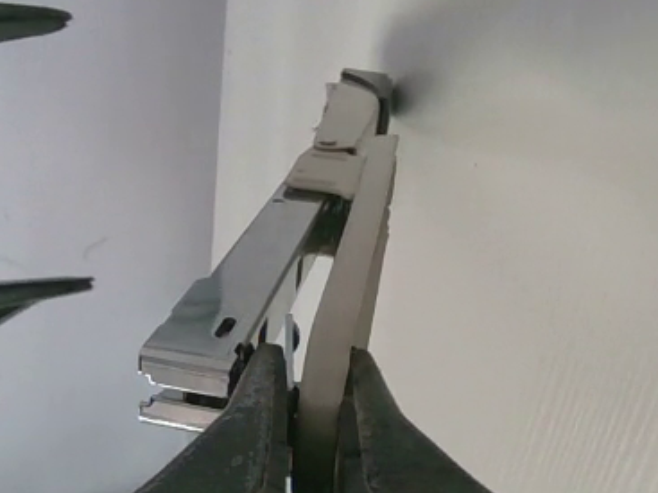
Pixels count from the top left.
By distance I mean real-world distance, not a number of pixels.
The direct distance between the spot at pixel (490,2) and the spot at pixel (253,422) works out to 0.233 metres.
The distance between the lens and the spot at pixel (490,2) is 0.292 metres.
The spot at pixel (449,128) lies at roughly 0.326 metres from the camera.
Along the camera's viewing axis, the spot at pixel (232,146) is 0.701 metres out.
Of the spot at pixel (495,119) and the spot at pixel (253,422), the one sitting further away is the spot at pixel (495,119).
The spot at pixel (533,158) has a depth from the camera of 0.272 metres.
The distance between the camera and the spot at pixel (348,468) comes out to 0.089 metres.
